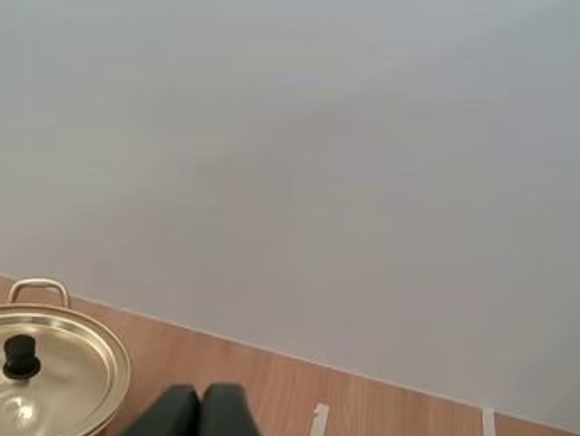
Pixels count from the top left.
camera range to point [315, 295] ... 64.6 cm
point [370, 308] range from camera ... 64.0 cm
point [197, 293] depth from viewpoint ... 67.4 cm
